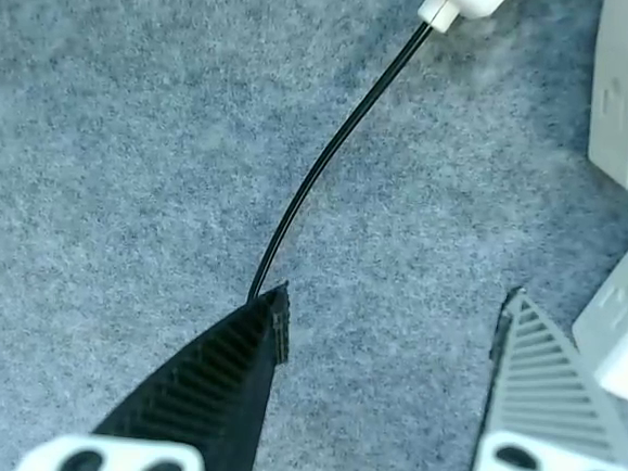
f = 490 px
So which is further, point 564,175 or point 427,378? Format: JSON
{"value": "point 427,378"}
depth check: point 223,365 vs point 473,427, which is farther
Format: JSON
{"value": "point 473,427"}
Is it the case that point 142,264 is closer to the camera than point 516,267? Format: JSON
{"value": false}
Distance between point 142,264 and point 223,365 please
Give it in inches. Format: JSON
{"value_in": 4.7}
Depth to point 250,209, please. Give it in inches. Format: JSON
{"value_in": 7.4}
